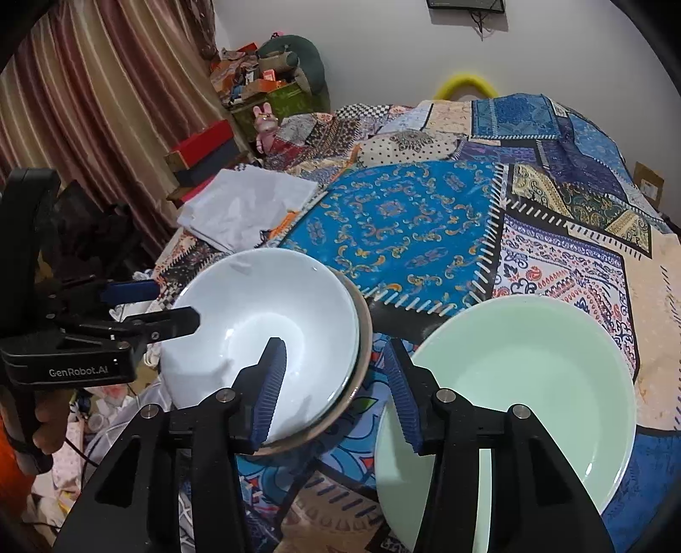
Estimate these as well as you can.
Of the brownish plate at x=361, y=340 and the round white ceramic bowl at x=259, y=323, which one is farther from the camera? The round white ceramic bowl, it's more distant.
Of the surface at x=173, y=109 and the surface at x=248, y=491, which one is farther from the camera? The surface at x=173, y=109, it's more distant.
Of the surface at x=509, y=145 and the surface at x=454, y=175, which one is farther from the camera? The surface at x=509, y=145, it's more distant.
Of the surface at x=147, y=178 and the surface at x=324, y=381, which one is farther from the camera? The surface at x=147, y=178, it's more distant.
I'm checking: the surface at x=524, y=216 further than 600 mm from the camera? Reply YES or NO. NO.
How far would I have to move to get from the round white ceramic bowl at x=259, y=323 to the surface at x=324, y=381 in a straight line? Approximately 83 mm.
